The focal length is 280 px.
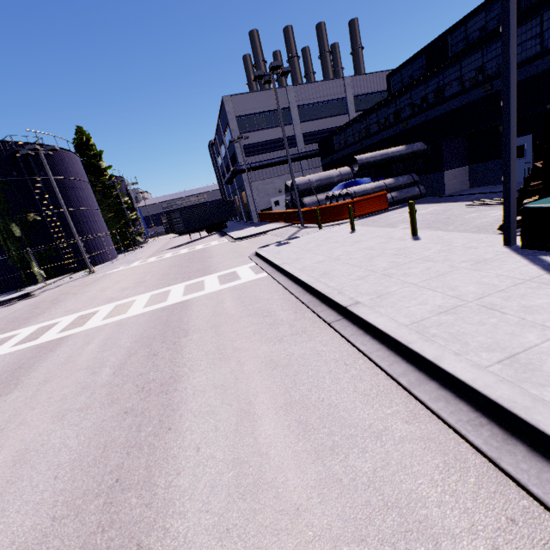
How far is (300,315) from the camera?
6.16 meters

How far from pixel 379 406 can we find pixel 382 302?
2370mm

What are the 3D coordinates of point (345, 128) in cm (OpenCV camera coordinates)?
(705, -1456, 2733)

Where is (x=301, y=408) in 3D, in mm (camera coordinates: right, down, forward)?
(335, 1709, 3518)

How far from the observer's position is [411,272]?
6.36m

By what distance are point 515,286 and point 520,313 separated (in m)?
1.01

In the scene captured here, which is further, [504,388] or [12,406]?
[12,406]

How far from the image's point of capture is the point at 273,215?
93.2 feet

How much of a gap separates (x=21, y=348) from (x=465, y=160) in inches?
988

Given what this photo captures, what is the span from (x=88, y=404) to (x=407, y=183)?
865 inches

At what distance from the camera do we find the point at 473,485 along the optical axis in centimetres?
227

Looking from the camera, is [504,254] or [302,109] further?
[302,109]

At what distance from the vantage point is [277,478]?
272 cm

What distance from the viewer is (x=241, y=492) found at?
2.66 m

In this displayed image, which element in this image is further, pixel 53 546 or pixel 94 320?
pixel 94 320

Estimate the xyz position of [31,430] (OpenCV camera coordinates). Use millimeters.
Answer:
(-3907, 2488, 4410)

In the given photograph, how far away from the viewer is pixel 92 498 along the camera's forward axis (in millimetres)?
2975

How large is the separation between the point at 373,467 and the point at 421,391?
111cm

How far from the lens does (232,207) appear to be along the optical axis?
129ft

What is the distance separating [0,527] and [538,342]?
20.8 feet

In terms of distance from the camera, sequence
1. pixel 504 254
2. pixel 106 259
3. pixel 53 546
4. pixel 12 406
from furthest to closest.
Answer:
pixel 106 259 → pixel 504 254 → pixel 12 406 → pixel 53 546

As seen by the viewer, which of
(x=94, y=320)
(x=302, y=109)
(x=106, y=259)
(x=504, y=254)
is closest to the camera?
(x=504, y=254)

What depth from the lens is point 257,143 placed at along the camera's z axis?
3453 centimetres
